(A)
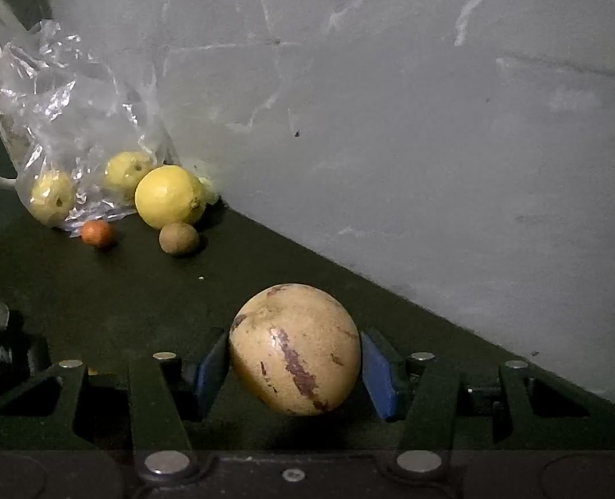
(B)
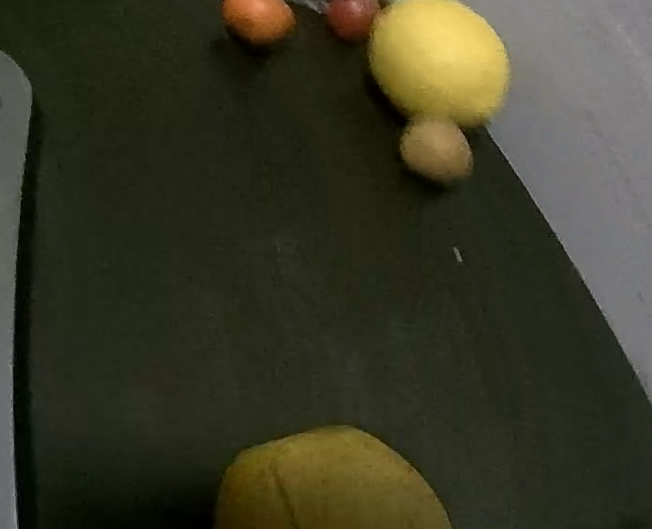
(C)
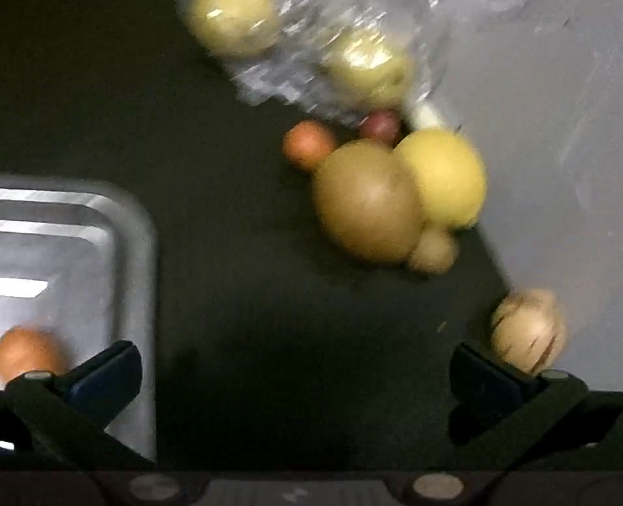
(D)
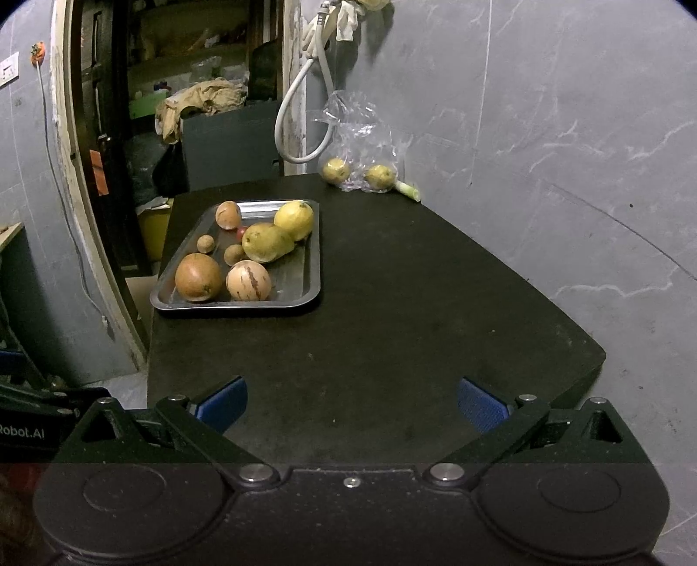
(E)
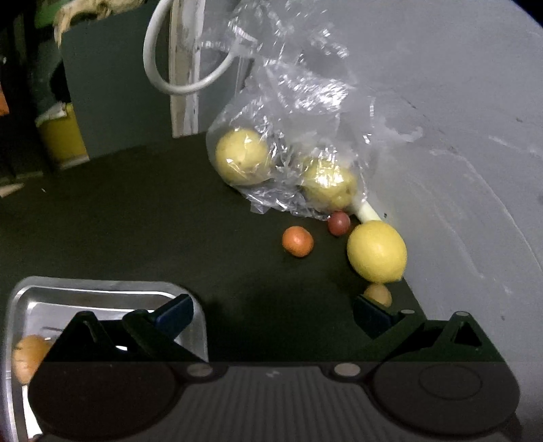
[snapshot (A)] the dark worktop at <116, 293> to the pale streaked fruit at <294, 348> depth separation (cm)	17.0
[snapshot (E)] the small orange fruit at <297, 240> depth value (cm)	22.1
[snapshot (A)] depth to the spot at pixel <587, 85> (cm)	11.1
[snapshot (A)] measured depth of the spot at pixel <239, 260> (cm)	30.3
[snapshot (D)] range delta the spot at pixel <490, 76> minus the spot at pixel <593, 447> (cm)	29.7
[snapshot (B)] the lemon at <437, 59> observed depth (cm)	26.6
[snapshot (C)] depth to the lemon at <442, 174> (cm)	25.8
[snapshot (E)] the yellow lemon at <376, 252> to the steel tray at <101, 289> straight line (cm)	23.3
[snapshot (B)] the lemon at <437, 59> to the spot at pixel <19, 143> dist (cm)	15.8
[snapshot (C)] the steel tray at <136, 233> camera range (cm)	21.9
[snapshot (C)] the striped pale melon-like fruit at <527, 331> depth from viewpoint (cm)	24.6
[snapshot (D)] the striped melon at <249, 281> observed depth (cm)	33.1
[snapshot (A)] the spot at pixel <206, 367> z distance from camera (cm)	10.9
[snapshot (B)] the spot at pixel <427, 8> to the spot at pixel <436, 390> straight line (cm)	15.5
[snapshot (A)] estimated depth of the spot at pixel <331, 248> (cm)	28.2
